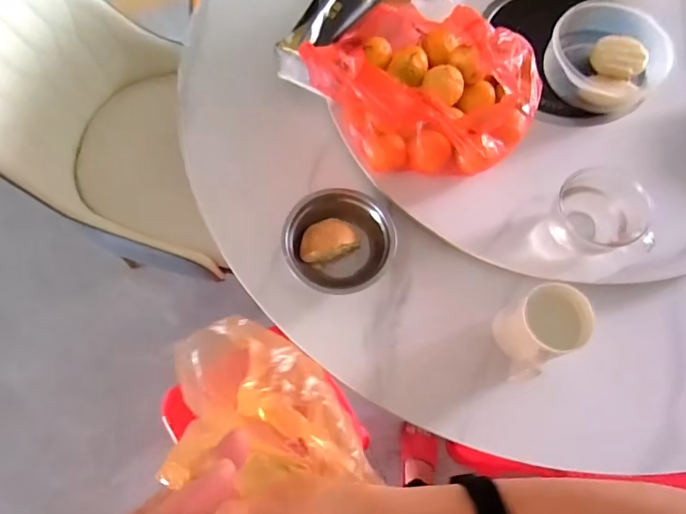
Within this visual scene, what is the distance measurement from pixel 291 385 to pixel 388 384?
0.902 ft

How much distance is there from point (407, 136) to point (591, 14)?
0.35 metres

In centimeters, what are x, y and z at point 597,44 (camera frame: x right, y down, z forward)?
(37.3, -31.2, 70.9)

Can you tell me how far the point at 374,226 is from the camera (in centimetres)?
64.7

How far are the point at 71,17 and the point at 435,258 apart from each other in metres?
0.91

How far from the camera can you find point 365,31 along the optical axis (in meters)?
0.66

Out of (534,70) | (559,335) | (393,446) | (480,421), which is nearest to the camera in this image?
(559,335)

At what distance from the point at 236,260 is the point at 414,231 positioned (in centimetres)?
24.8

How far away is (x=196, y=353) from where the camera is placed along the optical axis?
332 mm

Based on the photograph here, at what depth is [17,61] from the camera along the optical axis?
900 millimetres

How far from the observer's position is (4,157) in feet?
2.98

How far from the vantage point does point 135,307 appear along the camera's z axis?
56.68 inches

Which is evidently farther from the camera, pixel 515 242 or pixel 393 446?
pixel 393 446

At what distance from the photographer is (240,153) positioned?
2.234 feet

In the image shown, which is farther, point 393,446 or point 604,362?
point 393,446

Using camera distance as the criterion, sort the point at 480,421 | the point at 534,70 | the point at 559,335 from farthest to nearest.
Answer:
the point at 534,70, the point at 480,421, the point at 559,335

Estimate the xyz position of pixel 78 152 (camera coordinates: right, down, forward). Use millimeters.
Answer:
(-601, -237, 1050)

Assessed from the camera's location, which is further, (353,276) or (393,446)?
(393,446)

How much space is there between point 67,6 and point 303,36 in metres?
0.63

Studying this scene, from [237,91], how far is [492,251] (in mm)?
439

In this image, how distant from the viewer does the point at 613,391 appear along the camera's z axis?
63.5 cm

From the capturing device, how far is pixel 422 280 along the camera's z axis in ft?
2.13

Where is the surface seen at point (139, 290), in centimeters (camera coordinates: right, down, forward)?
(-63.3, 10.5, 142.8)
